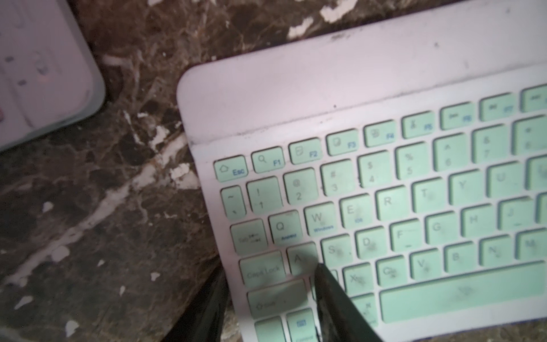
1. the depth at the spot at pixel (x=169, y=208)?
8.7 cm.
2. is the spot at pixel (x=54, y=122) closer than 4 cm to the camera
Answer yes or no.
No.
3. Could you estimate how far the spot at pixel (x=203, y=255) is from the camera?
9.2 cm.
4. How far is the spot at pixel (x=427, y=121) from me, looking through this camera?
8.4 cm.
